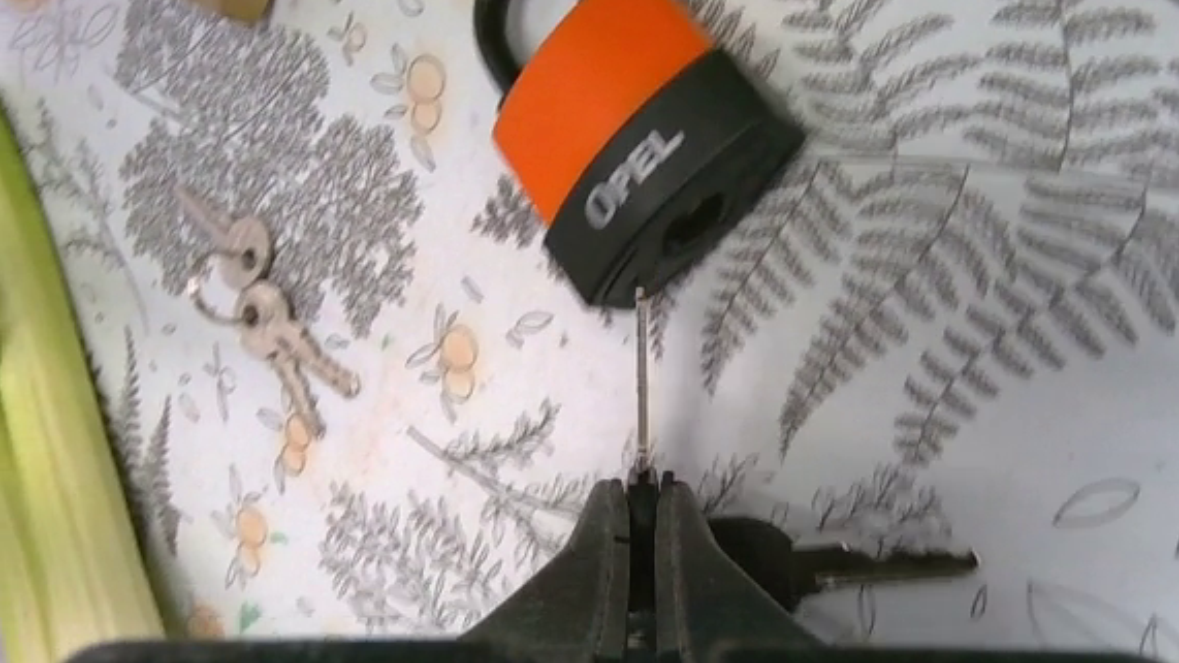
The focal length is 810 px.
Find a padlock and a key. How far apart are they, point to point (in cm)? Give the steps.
Padlock: pixel (639, 139), depth ≈ 12.7 cm
Key: pixel (275, 335), depth ≈ 21.0 cm
Gap in the image plane ≈ 9.9 cm
Depth gap = 21.0 - 12.7 = 8.3 cm
Total distance = √(gap in the image plane² + depth gap²) = √(9.9² + 8.3²) = 12.9 cm
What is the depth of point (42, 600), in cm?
22.7
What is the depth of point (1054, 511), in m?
0.126
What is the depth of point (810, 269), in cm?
14.1
